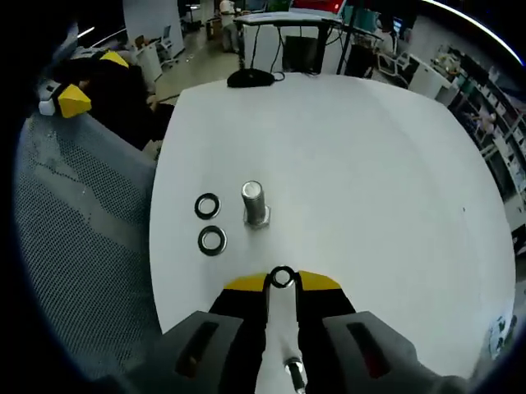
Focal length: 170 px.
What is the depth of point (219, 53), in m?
2.848
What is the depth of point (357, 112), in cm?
32.8
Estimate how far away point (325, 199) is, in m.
0.227
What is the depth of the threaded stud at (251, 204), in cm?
17.0
